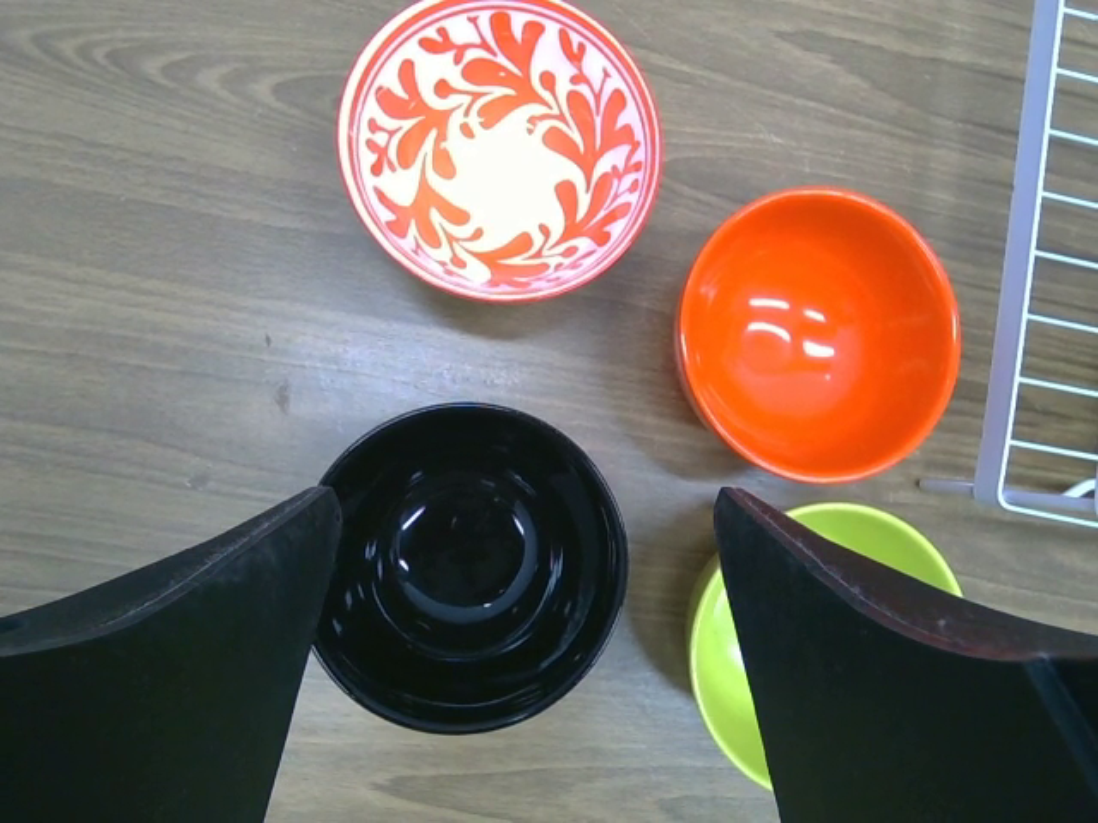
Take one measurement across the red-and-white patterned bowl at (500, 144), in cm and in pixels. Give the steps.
Actual size ≈ 11.4 cm
Edge pixels: (338, 151), (661, 151)
Size in the image = 661 - 338 = 323 px
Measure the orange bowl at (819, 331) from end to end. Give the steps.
Actual size ≈ 10.9 cm
Edge pixels: (819, 189), (819, 482)
Size in the image = 482 - 189 = 293 px
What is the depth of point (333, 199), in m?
0.285
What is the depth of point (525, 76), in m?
0.266
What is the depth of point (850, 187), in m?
0.315
